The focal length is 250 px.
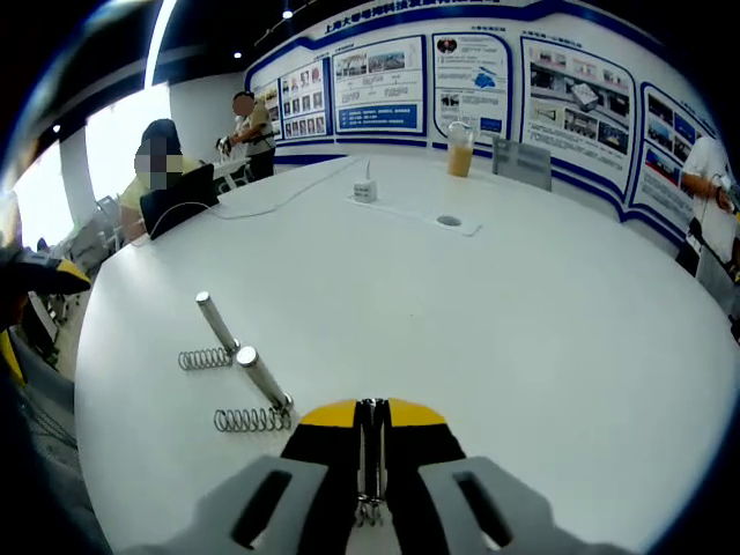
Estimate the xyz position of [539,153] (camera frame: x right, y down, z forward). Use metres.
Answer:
(1.085, -0.876, 1.154)

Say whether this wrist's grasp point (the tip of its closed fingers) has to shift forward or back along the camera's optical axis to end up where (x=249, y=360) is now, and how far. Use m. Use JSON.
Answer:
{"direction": "back", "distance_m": 0.021}

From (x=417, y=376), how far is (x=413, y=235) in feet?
0.722

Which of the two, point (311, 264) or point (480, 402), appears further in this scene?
point (311, 264)

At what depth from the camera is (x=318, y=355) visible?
17.5 cm

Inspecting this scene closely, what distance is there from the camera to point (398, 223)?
363 millimetres

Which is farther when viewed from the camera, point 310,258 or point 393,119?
point 393,119

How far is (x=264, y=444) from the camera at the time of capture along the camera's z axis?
0.117 metres

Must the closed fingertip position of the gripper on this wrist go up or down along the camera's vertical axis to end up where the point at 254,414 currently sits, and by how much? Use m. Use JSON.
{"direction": "down", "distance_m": 0.023}

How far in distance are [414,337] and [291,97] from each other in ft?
12.331

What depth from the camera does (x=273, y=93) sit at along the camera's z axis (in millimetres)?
2657

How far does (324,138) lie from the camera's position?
2.641 metres

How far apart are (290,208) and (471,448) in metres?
0.466

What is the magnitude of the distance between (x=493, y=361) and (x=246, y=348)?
0.168m

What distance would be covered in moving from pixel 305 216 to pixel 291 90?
348.7 centimetres

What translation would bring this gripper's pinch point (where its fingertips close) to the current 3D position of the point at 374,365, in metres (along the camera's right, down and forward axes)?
(-0.004, -0.004, 0.043)

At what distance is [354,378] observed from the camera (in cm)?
15.9

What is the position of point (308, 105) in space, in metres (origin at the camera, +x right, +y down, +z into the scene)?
(-0.873, -2.370, 2.470)

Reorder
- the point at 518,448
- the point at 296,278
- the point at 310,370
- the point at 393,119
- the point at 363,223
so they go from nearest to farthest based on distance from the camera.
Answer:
the point at 518,448 → the point at 310,370 → the point at 296,278 → the point at 363,223 → the point at 393,119

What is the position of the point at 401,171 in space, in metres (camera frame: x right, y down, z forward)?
(0.085, -0.359, 0.701)

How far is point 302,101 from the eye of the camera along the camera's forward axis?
2470mm

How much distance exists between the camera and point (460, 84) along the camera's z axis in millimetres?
1389

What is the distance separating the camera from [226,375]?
15.5cm

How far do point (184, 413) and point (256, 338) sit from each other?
0.093 meters

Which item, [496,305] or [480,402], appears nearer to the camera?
[480,402]

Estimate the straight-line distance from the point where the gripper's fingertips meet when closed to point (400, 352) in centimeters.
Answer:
5.6

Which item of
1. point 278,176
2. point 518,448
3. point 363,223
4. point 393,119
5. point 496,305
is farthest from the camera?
point 393,119
